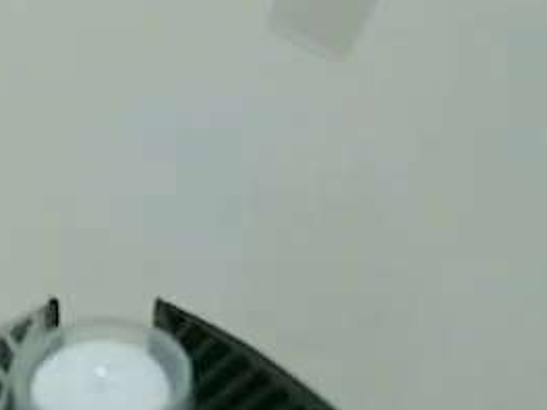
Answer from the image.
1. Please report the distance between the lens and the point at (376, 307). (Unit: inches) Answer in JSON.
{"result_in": 23.4}
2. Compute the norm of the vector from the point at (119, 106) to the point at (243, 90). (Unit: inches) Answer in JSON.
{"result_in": 2.8}
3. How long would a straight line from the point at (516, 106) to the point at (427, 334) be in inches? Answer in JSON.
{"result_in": 6.0}
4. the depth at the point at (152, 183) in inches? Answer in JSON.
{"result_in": 20.6}
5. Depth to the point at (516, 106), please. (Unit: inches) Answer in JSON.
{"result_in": 22.5}
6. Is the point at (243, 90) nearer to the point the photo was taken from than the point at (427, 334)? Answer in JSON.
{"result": true}
